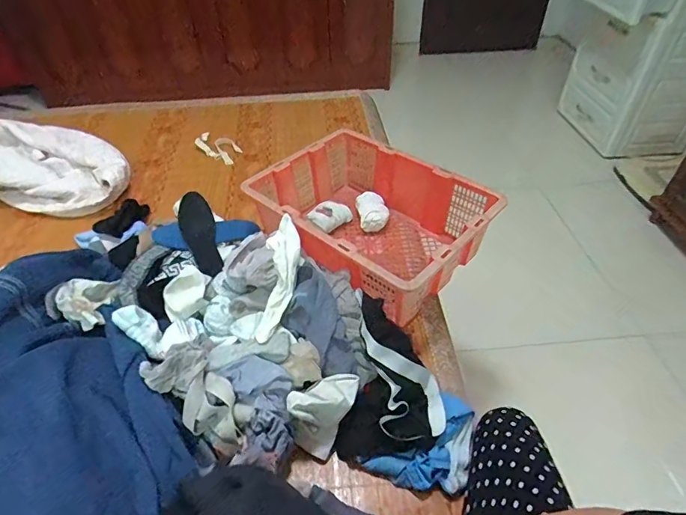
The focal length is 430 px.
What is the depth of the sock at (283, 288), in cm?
77.9
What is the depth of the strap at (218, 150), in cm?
133.1
